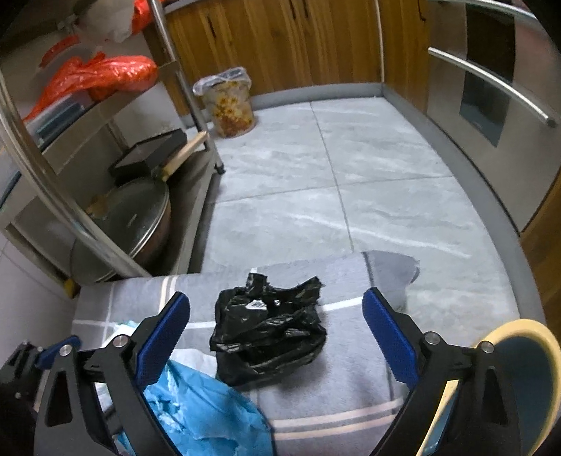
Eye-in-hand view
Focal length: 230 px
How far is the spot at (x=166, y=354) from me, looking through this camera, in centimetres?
Its depth is about 7.6 centimetres.
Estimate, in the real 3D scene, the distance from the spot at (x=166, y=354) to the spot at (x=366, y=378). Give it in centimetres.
That's roughly 18.5 centimetres.
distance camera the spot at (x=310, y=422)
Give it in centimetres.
15.3 centimetres or so.
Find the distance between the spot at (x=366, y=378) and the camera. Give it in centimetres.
About 16.9 centimetres from the camera.
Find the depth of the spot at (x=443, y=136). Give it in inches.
I'd say 24.2 inches.
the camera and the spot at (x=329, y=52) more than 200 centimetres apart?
no
